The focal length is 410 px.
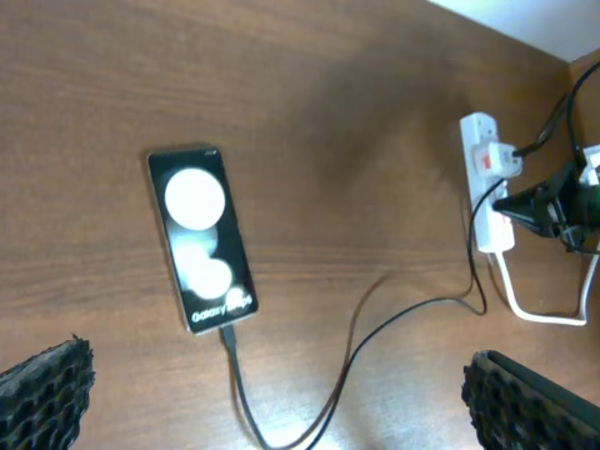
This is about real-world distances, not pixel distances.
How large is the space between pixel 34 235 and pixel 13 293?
0.045 metres

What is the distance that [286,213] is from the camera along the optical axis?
0.431m

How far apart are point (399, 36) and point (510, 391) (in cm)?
59.9

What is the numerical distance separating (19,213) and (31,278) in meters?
0.051

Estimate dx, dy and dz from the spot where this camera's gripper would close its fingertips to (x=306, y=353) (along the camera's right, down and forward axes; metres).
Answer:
(0.011, 0.097, 0.320)

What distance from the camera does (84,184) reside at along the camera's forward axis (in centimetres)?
33.0

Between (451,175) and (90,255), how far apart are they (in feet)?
1.597

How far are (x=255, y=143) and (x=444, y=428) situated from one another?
412mm

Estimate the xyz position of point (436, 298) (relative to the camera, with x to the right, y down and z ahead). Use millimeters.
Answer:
(178, 95, 533)

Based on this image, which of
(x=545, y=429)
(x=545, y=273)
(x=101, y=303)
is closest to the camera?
(x=545, y=429)

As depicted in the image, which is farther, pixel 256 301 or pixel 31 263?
pixel 256 301

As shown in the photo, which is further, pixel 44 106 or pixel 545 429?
pixel 44 106

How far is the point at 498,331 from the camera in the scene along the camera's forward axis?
59.3cm

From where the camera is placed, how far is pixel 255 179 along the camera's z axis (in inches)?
16.47

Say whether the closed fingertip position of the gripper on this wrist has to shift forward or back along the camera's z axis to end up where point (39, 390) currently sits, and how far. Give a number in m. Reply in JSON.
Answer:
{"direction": "back", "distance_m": 0.021}

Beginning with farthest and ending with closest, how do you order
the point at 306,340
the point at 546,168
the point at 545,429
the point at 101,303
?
the point at 546,168, the point at 306,340, the point at 101,303, the point at 545,429

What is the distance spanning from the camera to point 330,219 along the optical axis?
462 mm

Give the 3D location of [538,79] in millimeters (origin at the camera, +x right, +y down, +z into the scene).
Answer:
(463, -284, 800)

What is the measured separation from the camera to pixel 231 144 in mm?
411

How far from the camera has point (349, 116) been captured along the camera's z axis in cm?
50.6

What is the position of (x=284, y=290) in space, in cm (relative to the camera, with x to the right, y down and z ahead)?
(-1.6, 6.7, 41.4)

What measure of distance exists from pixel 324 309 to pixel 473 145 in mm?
354

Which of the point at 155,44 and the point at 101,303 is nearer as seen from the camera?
the point at 101,303

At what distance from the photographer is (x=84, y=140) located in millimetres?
335

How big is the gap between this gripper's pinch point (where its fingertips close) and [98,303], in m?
0.276

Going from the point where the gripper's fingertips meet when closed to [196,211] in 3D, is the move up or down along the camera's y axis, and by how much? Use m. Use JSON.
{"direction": "up", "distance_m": 0.046}

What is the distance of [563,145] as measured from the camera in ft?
2.663
